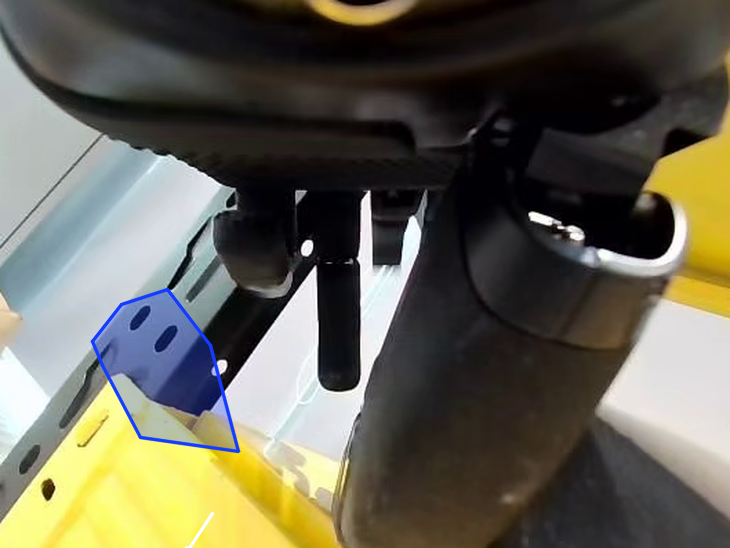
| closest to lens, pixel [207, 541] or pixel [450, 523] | Pixel [450, 523]. |
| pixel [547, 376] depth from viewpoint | 6 cm. |
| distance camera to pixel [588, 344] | 6 cm. |
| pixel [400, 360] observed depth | 7 cm. |
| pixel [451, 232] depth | 6 cm. |
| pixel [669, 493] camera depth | 7 cm. |
